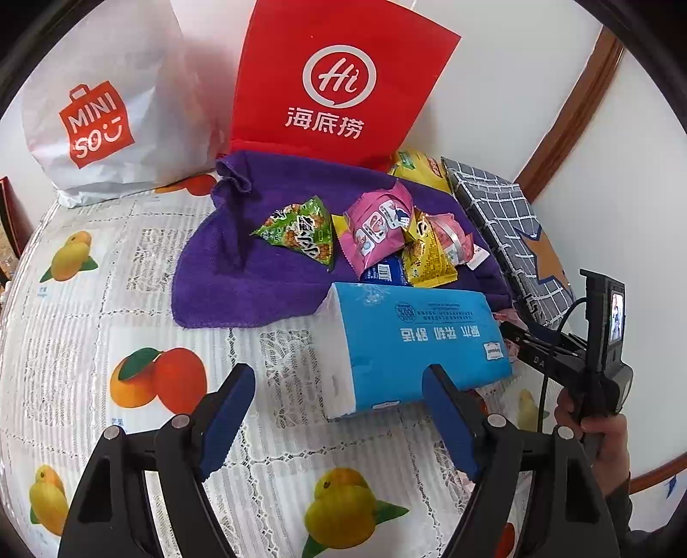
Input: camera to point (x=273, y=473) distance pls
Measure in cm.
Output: 14.6 centimeters
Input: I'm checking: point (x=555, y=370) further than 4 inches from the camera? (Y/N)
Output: Y
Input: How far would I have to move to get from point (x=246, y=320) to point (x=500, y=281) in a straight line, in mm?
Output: 297 millimeters
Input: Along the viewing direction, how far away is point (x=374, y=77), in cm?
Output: 22.3 centimeters
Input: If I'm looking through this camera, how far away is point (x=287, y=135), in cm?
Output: 27.9 centimeters
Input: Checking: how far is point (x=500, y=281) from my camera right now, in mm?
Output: 292 millimeters
